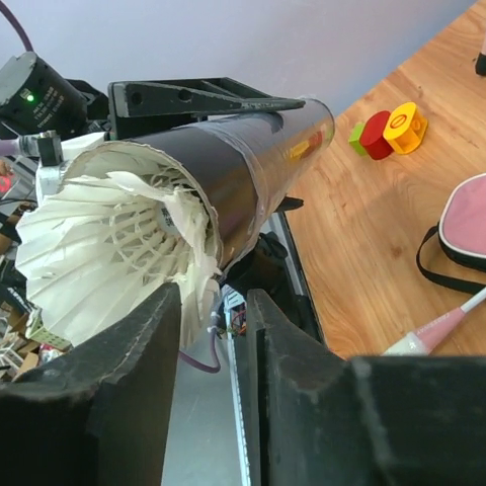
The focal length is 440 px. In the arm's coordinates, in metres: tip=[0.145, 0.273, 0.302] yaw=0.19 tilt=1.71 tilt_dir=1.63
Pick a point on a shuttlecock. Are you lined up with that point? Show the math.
Shuttlecock: pixel (118, 235)
Where the gripper would land if lowered vertically: (212, 293)
Gap right in the image ≈ -0.021 m
Gap up in the image ≈ 0.022 m
Image right, in the arm's axes = (cos(yaw), sin(yaw)) = (cos(0.19), sin(0.19)) = (0.982, 0.189)
Image up, in the arm's axes = (-sin(yaw), cos(yaw)) = (-0.189, 0.982)
Move = gap right × image right + gap up × image up = -0.021 × (0.982, 0.189) + 0.022 × (-0.189, 0.982) = (-0.025, 0.018) m
Target = tip + move = (0.145, 0.273) + (-0.025, 0.018) = (0.120, 0.291) m
Length of the move = √((-0.025)² + 0.018²) = 0.031 m
Lined up (within 0.02 m)? 0.031 ≥ 0.02, so no
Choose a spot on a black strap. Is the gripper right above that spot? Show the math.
Black strap: pixel (450, 282)
Where the gripper would land if lowered vertically: (212, 293)
Gap right in the image ≈ 0.039 m
Gap up in the image ≈ 0.187 m
Image right, in the arm's axes = (cos(yaw), sin(yaw)) = (cos(0.19), sin(0.19)) = (0.982, 0.189)
Image up, in the arm's axes = (-sin(yaw), cos(yaw)) = (-0.189, 0.982)
Move = gap right × image right + gap up × image up = 0.039 × (0.982, 0.189) + 0.187 × (-0.189, 0.982) = (0.003, 0.191) m
Target = tip + move = (0.145, 0.273) + (0.003, 0.191) = (0.148, 0.464) m
Length of the move = √(0.003² + 0.191²) = 0.191 m
Lined up (within 0.02 m)? 0.191 ≥ 0.02, so no
